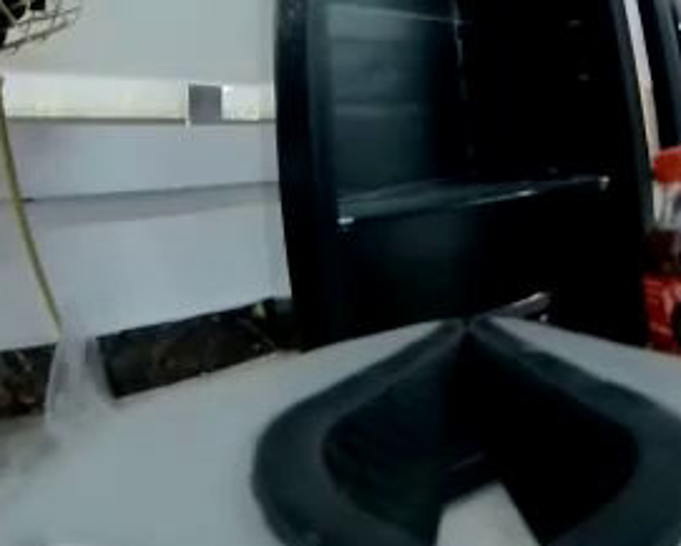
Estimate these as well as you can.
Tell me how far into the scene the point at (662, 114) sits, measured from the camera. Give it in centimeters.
26.0
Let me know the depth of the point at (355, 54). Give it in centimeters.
51.9
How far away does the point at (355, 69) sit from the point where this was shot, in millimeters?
525
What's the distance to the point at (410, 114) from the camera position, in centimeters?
56.1
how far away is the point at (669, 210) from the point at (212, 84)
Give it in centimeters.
85.9
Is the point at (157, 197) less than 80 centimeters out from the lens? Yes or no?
yes
